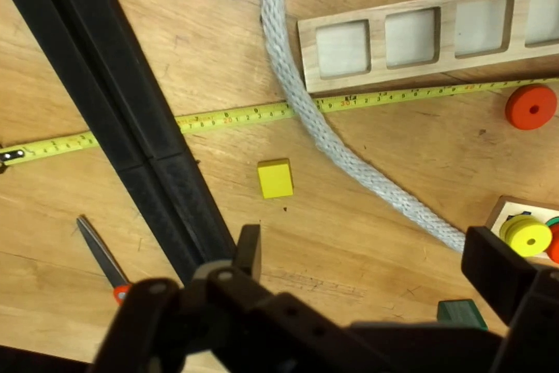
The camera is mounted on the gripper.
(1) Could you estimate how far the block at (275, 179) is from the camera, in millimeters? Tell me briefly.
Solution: The depth of the block at (275, 179) is 335 mm.
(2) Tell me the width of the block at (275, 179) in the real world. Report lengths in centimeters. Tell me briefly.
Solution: To grasp the block at (275, 179), the gripper must open about 3.0 cm.
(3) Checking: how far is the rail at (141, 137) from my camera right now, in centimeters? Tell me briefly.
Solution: From where the picture was taken, the rail at (141, 137) is about 31.5 cm away.
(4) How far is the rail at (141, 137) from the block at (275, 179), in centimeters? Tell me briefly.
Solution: The rail at (141, 137) and the block at (275, 179) sit about 11.8 cm from each other.
